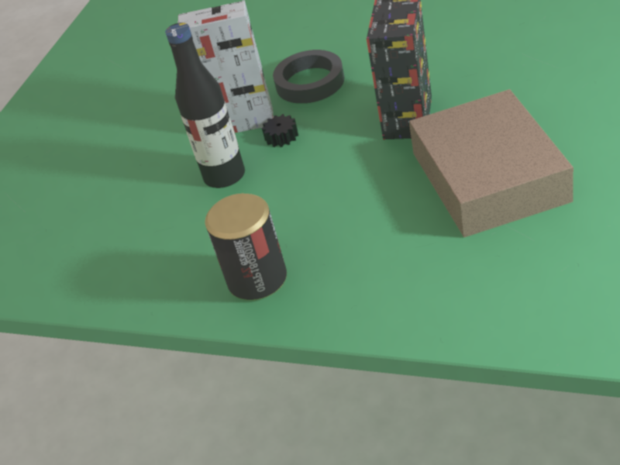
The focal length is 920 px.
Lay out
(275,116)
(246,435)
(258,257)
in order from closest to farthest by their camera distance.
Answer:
1. (258,257)
2. (275,116)
3. (246,435)

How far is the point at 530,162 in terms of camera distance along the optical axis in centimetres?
108.9

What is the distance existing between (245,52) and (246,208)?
0.987 feet

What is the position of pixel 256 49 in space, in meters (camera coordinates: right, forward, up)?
(-0.075, 1.276, 0.254)

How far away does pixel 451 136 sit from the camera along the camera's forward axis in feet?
3.780

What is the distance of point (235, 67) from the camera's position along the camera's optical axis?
4.142ft

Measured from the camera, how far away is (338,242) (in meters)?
1.132

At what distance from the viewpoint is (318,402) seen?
6.213 ft

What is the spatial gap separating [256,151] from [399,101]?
218 mm

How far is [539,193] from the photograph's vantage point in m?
1.083

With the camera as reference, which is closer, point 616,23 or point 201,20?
point 201,20

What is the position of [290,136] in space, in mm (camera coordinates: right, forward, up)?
(-28, 1292, 135)

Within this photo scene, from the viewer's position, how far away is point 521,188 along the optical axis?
107.1cm

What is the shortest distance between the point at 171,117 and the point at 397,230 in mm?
450

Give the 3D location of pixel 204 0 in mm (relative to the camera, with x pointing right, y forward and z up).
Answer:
(-189, 1648, 415)

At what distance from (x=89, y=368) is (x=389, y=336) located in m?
1.234

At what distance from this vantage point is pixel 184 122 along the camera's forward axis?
3.908 ft

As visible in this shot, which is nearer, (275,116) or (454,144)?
(454,144)

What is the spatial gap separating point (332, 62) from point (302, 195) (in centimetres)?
27.3

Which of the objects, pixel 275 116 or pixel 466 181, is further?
pixel 275 116

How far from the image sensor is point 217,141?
1200mm

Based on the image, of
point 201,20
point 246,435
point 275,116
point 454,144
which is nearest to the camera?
point 454,144

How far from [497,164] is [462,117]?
0.107 meters
